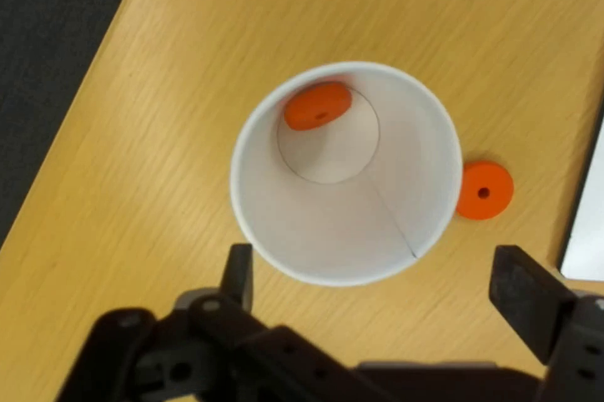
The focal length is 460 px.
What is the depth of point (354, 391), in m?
0.078
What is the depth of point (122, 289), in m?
0.314
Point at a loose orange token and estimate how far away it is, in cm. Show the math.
Location: (494, 186)
Edges: (481, 220), (492, 161)
Span in pixels = √((492 − 481)² + (220 − 161)²) = 60 px
Physical span ≈ 3.6 cm
Depth = focal length × physical span / span in pixels = 460 × 3.6 / 60 = 27.6 cm
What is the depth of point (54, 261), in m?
0.309
